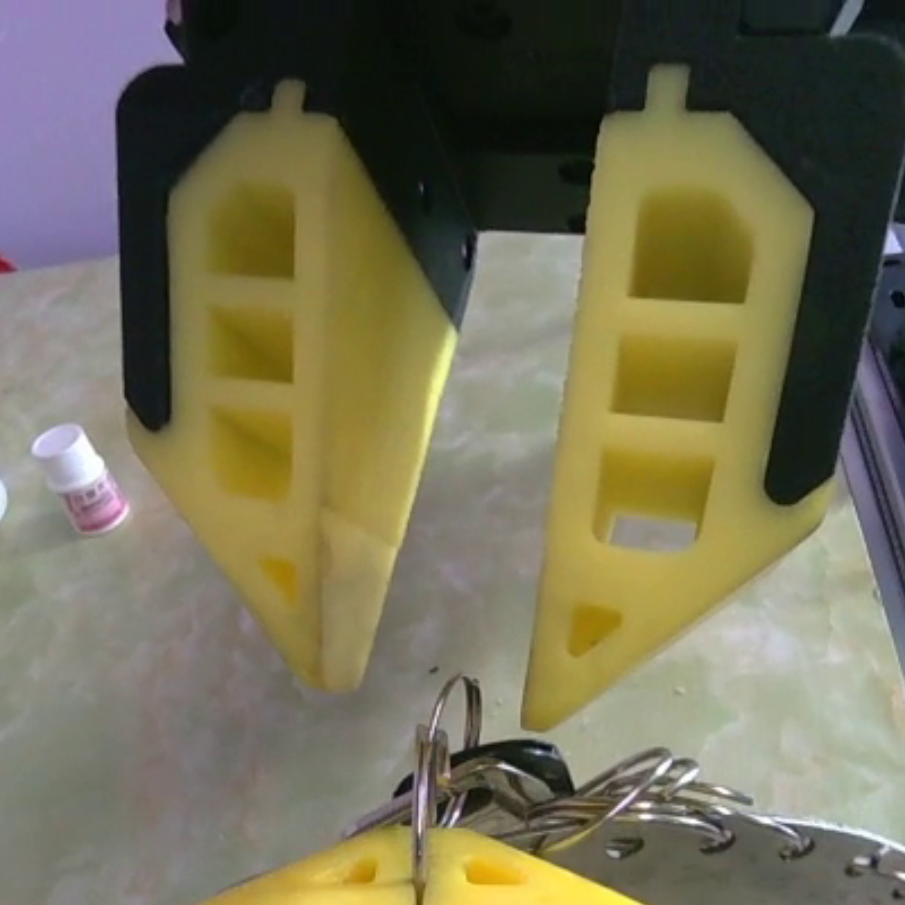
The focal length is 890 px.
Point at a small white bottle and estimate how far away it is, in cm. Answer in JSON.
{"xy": [75, 469], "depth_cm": 42.0}
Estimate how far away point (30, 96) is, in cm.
68.6
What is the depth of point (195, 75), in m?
0.095
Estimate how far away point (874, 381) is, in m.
0.392
